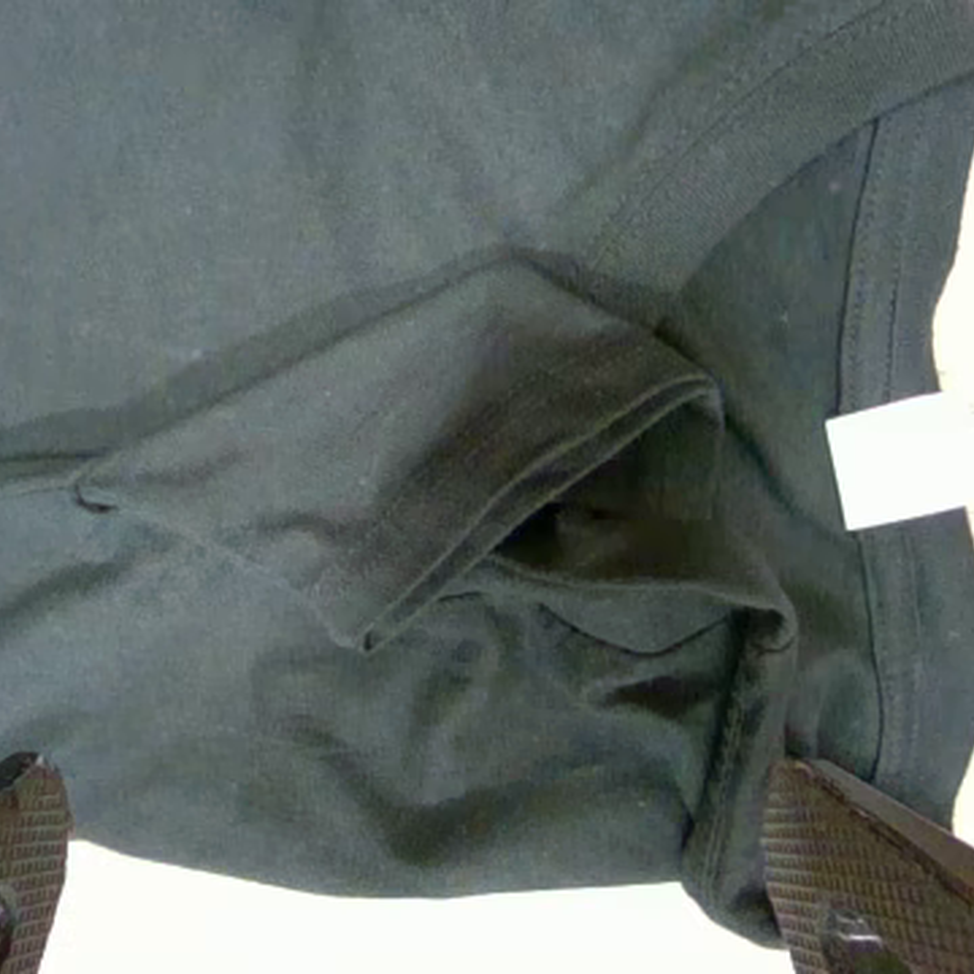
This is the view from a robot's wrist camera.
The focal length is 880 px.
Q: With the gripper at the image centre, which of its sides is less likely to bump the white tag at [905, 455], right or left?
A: left
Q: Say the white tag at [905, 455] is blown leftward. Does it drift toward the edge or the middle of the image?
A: the middle
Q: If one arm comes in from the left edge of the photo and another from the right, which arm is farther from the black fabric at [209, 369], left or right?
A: right
